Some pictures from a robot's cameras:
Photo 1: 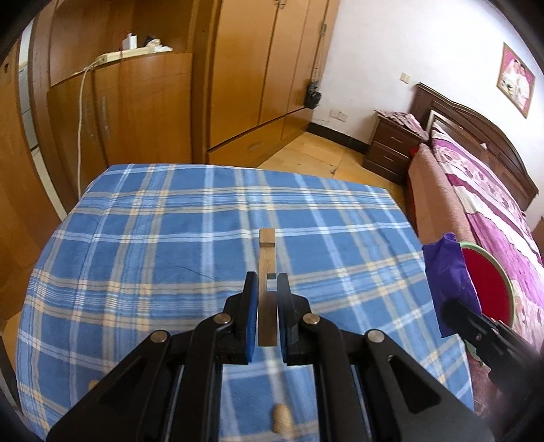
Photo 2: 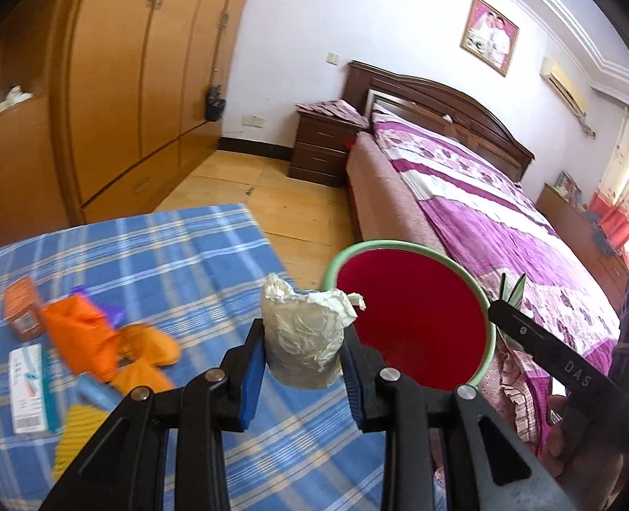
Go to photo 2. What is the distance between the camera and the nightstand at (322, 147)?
I'd estimate 1713 millimeters.
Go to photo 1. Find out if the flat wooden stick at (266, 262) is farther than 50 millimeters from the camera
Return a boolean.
true
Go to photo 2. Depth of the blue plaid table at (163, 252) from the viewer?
I'd say 286 millimeters.
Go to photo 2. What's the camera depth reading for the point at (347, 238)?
1449 millimeters from the camera.
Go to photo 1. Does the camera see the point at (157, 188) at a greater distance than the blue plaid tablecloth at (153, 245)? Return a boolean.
true
